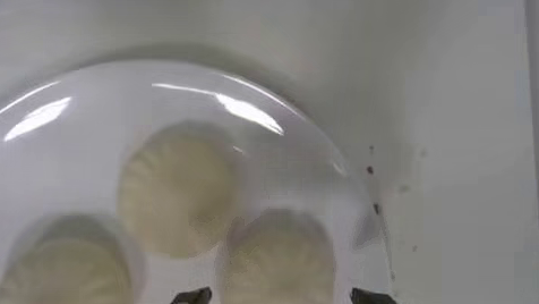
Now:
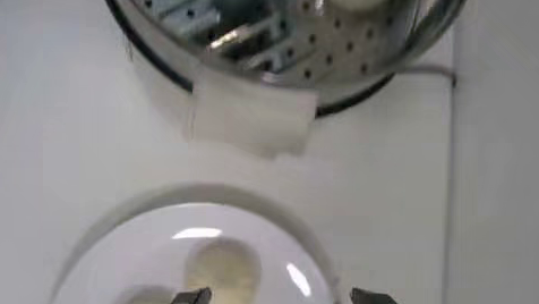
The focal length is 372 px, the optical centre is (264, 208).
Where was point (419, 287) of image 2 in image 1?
[472, 180]
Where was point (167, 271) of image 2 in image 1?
[66, 195]
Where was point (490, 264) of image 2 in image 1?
out of view
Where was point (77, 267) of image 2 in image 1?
out of view
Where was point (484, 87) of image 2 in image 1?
out of view
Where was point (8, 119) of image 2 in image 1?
out of view
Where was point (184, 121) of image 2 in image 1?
out of view
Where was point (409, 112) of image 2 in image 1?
out of view
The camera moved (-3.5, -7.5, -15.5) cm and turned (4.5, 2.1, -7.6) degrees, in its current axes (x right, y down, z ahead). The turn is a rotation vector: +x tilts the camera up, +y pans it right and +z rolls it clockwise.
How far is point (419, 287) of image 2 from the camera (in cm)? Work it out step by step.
Same point in image 1: (472, 180)
Lens distortion: small
Corrected for the turn = (472, 180) rotated by (-4.5, -2.1, 7.6) degrees = (454, 236)
Disparity in y = 236 - 287 = -51 px
Pixels from centre = 236 - 208 = 28 px
Depth = (focal length · move down - pixels from centre · move ahead) / disparity = (372 · (-7.5) - 28 · (-15.5)) / (-51) = (-2790 - (-434)) / (-51) = -2356 / (-51) = 46.2 cm
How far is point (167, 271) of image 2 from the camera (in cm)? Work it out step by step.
Same point in image 1: (66, 195)
Lens distortion: small
Corrected for the turn = (66, 195) rotated by (-4.5, -2.1, 7.6) degrees = (50, 197)
Disparity in x = 50 - 167 = -117 px
Pixels from centre = 50 - 264 = -214 px
Depth = (focal length · move right - pixels from centre · move ahead) / disparity = (372 · (-3.5) - (-214) · (-15.5)) / (-117) = (-1302 - 3317) / (-117) = -4619 / (-117) = 39.5 cm
